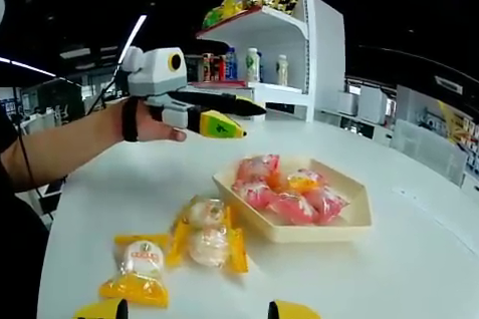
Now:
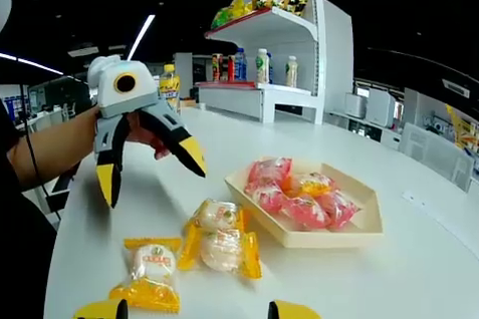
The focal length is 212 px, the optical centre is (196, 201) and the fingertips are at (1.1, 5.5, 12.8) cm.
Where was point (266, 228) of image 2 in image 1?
[253, 223]
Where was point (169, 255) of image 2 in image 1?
[157, 251]
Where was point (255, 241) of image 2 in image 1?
[242, 236]
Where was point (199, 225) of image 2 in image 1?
[187, 221]
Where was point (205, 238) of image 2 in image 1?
[192, 234]
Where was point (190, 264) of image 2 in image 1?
[177, 259]
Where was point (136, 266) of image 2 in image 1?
[124, 262]
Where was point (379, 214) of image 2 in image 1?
[368, 208]
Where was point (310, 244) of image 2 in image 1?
[298, 238]
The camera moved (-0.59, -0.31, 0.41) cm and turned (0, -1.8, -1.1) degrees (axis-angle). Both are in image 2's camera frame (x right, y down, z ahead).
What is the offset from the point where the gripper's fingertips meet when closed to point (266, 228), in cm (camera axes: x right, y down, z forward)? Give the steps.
Same point in image 1: (253, 223)
Lens distortion: small
Corrected for the turn = (253, 223) rotated by (0, 1.8, 1.1) degrees = (260, 224)
Disparity in x = 260 - 266 = -6 px, too small to triangulate
Depth: about 19.6 cm
Right of the camera: about 6.7 cm
Down from the camera: about 2.6 cm
From the fingertips = (right, down, depth) - fingertips = (6.7, 2.6, 19.6) - (1.1, 5.5, 12.8) = (5.6, -2.9, 6.8) cm
Between the fingers? no
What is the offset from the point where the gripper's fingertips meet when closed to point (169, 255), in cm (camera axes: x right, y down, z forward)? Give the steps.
Same point in image 1: (157, 251)
Lens distortion: small
Corrected for the turn = (157, 251) rotated by (0, 1.8, 1.1) degrees = (163, 250)
Disparity in x = 163 - 169 = -6 px, too small to triangulate
Depth: about 16.6 cm
Right of the camera: about -2.2 cm
Down from the camera: about 4.4 cm
From the fingertips = (right, down, depth) - fingertips = (-2.2, 4.4, 16.6) - (1.1, 5.5, 12.8) = (-3.3, -1.1, 3.8) cm
Between the fingers? no
